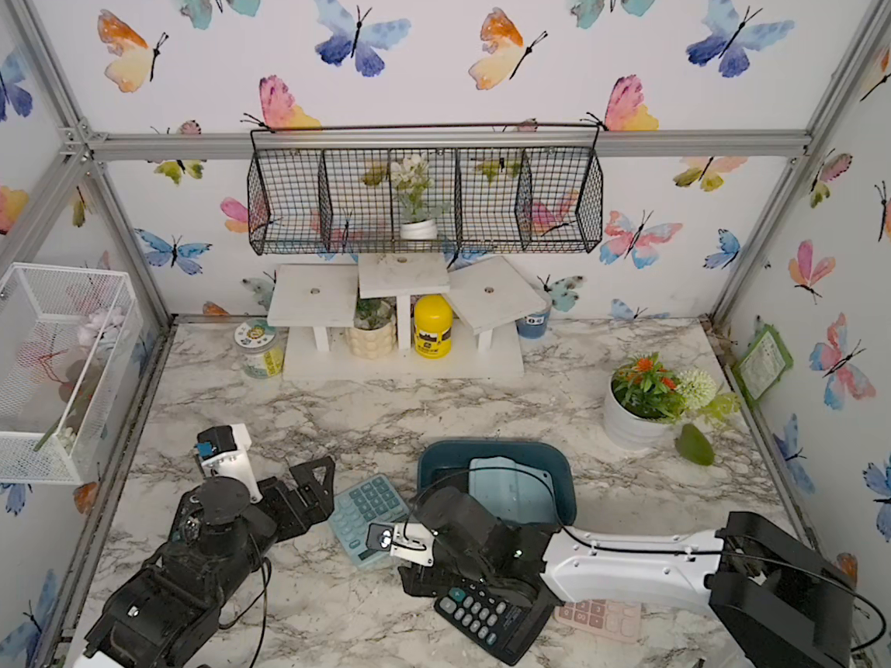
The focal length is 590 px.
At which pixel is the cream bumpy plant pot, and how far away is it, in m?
(374, 327), 1.130 m
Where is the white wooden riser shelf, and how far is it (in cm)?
(422, 318), 108.7 cm
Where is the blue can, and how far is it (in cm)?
(533, 327), 117.4 cm
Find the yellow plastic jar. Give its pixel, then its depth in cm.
(432, 313), 107.7 cm
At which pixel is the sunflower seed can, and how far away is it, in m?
(264, 346), 1.080 m
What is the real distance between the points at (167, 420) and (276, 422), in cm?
20.3
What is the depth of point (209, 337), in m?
1.21
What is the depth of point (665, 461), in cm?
102.1
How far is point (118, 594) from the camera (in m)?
0.52
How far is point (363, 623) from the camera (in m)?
0.85
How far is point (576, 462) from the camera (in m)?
1.02
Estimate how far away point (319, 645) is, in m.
0.83
